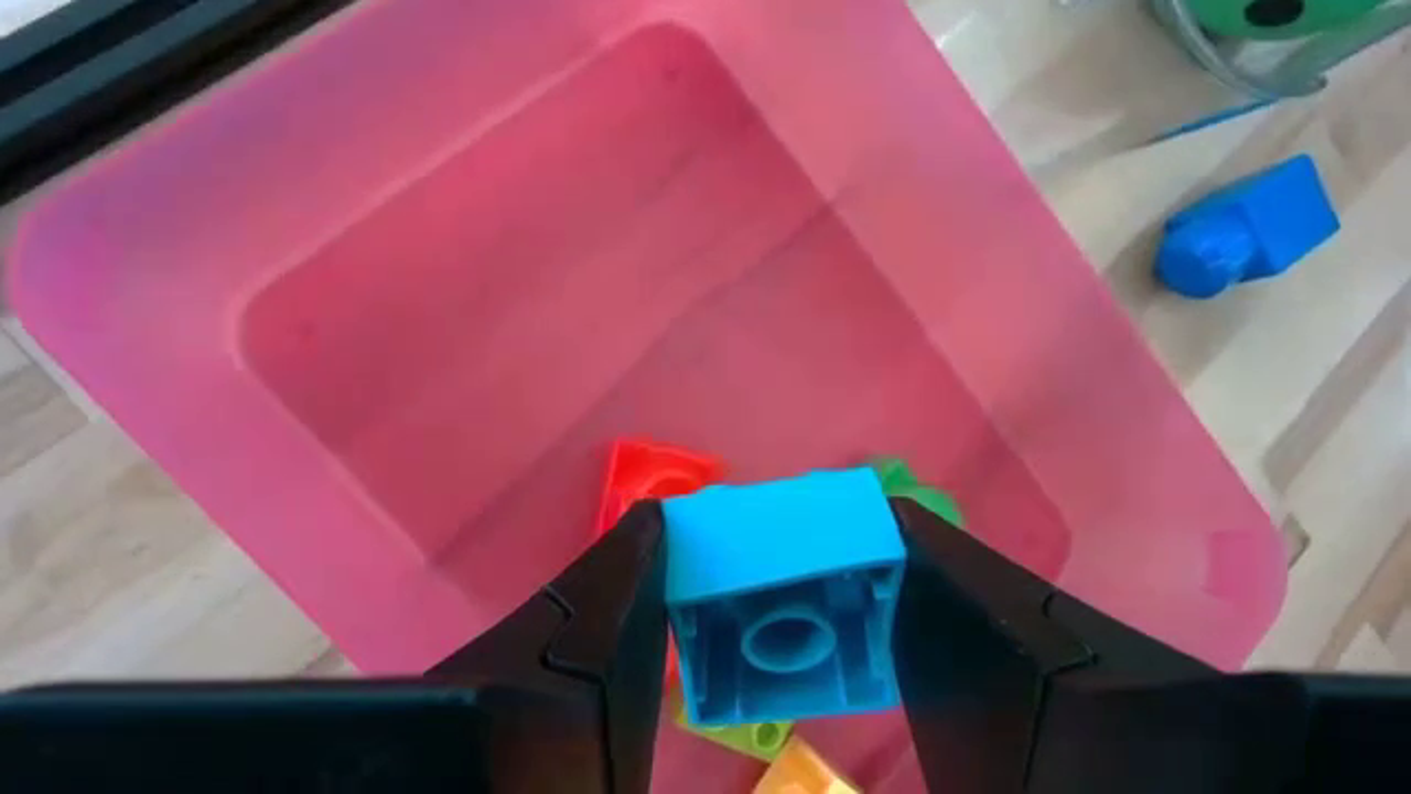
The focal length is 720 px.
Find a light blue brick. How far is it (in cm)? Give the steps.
Position in the image: (781, 594)
Edges: (775, 481), (802, 719)
Span in the image = sqrt((802 - 775)**2 + (719 - 481)**2) = 240 px
Physical span ~ 3.5 cm
Depth = focal length * physical span / span in the image = 720 * 3.5 / 240 = 10.5 cm
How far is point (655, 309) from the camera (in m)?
0.219
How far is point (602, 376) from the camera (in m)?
0.213
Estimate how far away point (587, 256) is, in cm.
21.4
